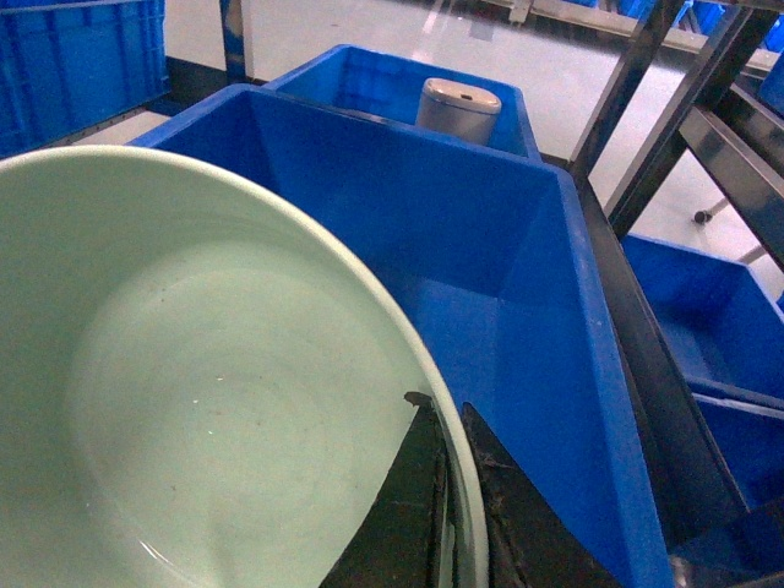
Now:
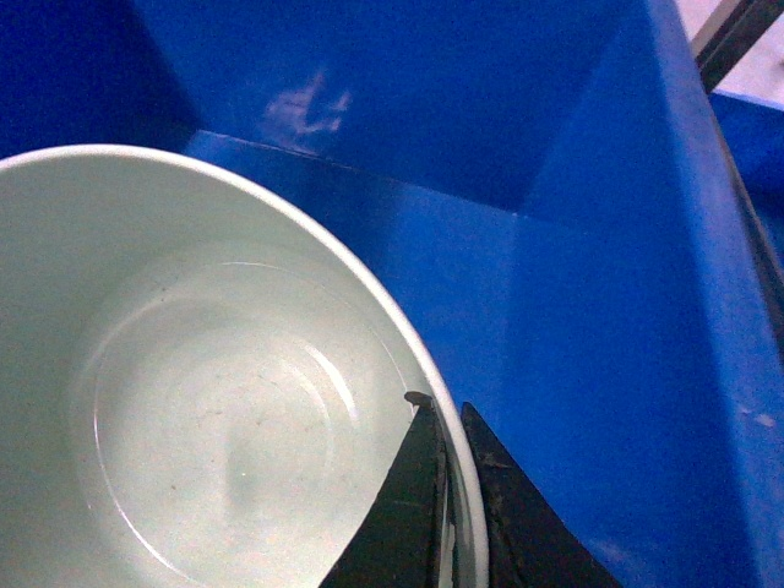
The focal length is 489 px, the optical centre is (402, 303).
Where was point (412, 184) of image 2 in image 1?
[429, 279]
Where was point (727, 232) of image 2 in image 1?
[591, 270]
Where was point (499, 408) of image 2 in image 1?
[493, 406]
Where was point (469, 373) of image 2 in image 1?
[473, 386]
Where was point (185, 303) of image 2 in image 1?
moved
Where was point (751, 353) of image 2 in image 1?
[597, 307]
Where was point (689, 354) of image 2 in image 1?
[576, 314]
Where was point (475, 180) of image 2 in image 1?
[470, 276]
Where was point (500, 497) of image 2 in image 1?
on the gripper
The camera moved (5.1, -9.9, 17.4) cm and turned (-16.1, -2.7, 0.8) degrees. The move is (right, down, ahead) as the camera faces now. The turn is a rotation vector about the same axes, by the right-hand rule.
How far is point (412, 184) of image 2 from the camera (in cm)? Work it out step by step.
In image 1: (429, 279)
Lens distortion: small
With the camera's turn undone = (429, 279) rotated by (16.1, 2.7, -0.8) degrees = (453, 135)
Disparity in y = 135 - 184 = -49 px
Pixels from centre = 135 - 303 = -168 px
Depth = (focal length * move down - pixels from centre * move ahead) / disparity = (489 * (-9.9) - (-168) * 17.4) / (-49) = (-4841.1 - (-2923.2)) / (-49) = -1917.9 / (-49) = 39.1 cm
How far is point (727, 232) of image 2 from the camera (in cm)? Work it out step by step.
In image 1: (591, 270)
Lens distortion: small
With the camera's turn undone = (591, 270) rotated by (16.1, 2.7, -0.8) degrees = (630, 120)
Disparity in y = 120 - 232 = -112 px
Pixels from centre = 120 - 303 = -183 px
Depth = (focal length * move down - pixels from centre * move ahead) / disparity = (489 * (-9.9) - (-183) * 17.4) / (-112) = (-4841.1 - (-3184.2)) / (-112) = -1656.9 / (-112) = 14.8 cm
